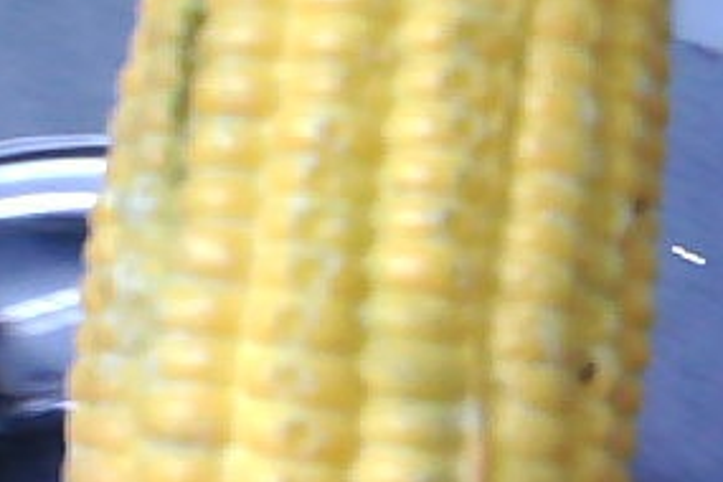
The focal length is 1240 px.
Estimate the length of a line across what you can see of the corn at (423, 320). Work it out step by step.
Actual size ~ 4.0 cm
Opposite edges: (86, 292), (645, 340)
Size in pixels = sqrt((645 - 86)**2 + (340 - 292)**2) = 561 px
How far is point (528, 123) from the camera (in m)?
0.084
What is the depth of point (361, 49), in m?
0.083
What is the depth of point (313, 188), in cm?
8.1
